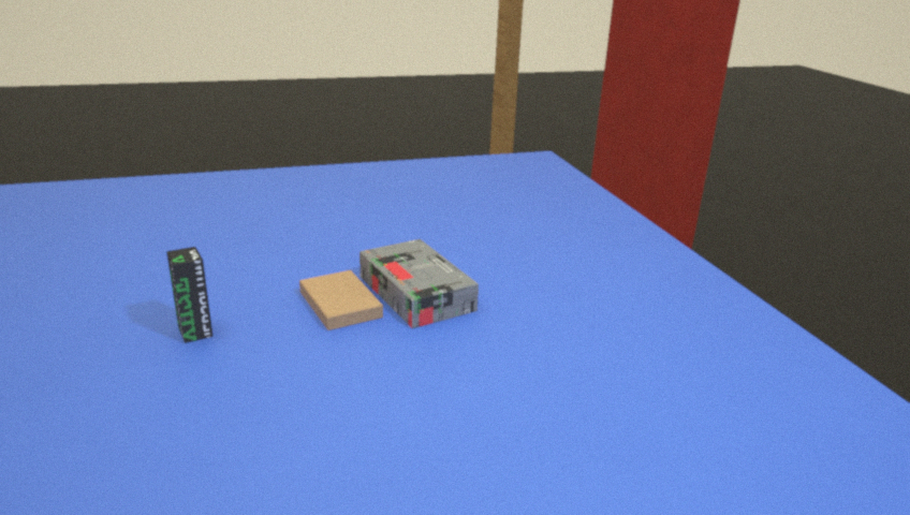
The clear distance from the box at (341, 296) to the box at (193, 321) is 64 mm.
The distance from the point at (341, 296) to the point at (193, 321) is 92 mm.
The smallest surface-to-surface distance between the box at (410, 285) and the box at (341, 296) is 8 mm.
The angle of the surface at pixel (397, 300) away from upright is 0 degrees.
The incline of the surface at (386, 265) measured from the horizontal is 1 degree.
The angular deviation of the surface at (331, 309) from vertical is 89 degrees.
